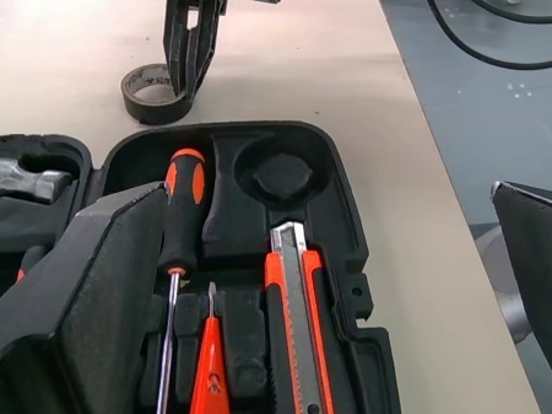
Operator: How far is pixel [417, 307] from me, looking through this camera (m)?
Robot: 0.257 metres
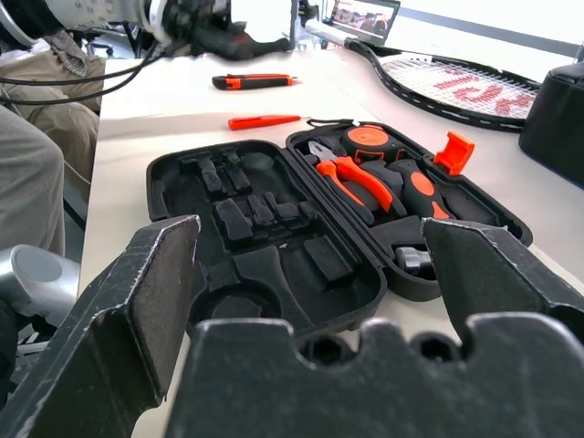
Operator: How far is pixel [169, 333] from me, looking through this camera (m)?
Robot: 0.073 metres
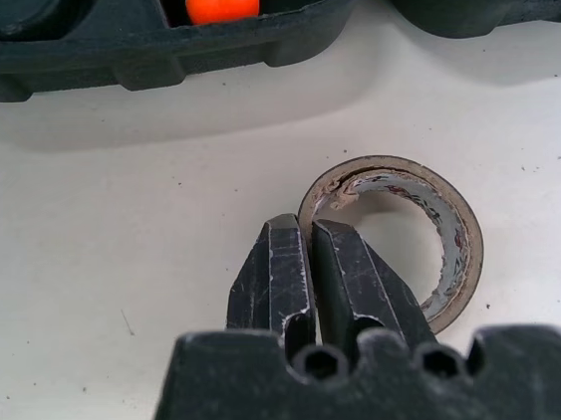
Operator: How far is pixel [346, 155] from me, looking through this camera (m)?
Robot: 0.126 metres
